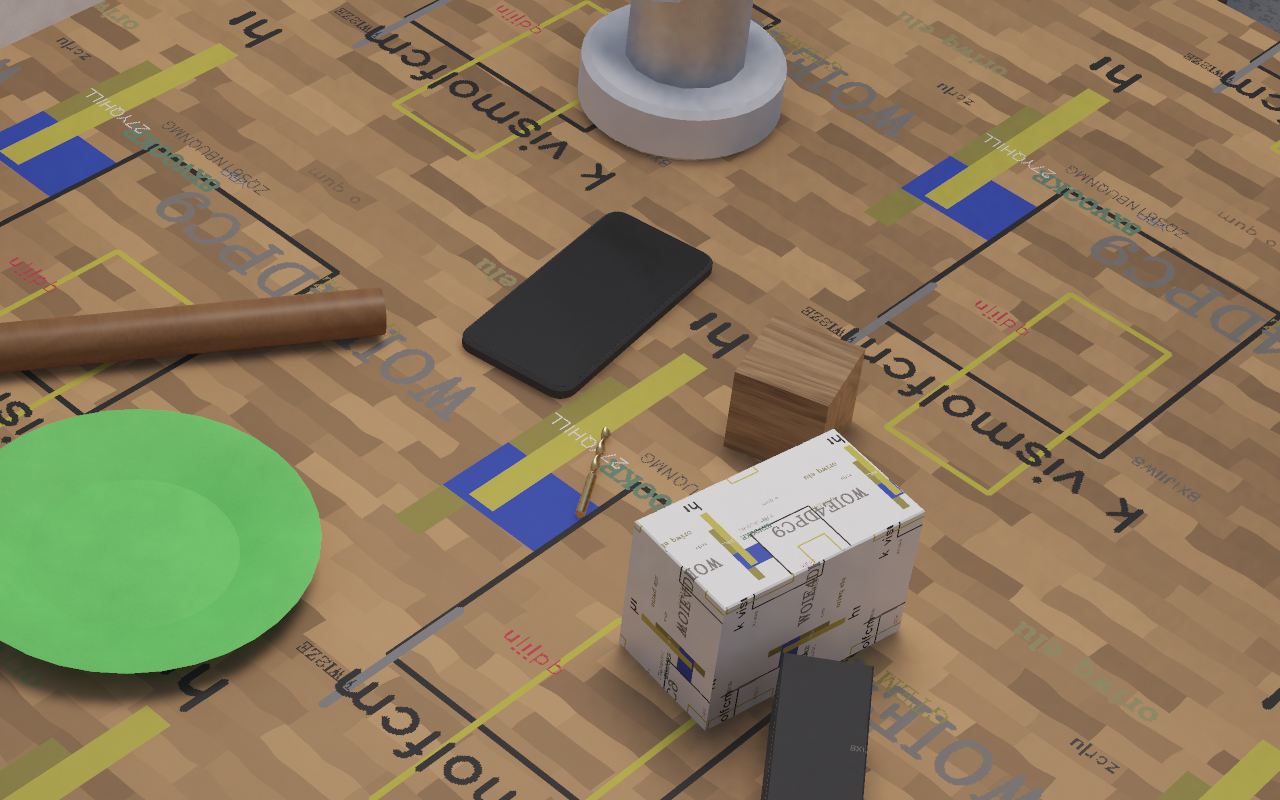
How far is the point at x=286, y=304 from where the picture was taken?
The point at x=286, y=304 sits about 1.49 meters away.
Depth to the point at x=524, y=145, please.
1.65 meters, roughly.
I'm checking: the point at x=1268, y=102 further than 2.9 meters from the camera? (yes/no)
No
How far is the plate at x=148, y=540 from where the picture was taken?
Close to 1.38 meters.
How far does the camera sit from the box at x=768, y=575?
It's 1.30 meters away.
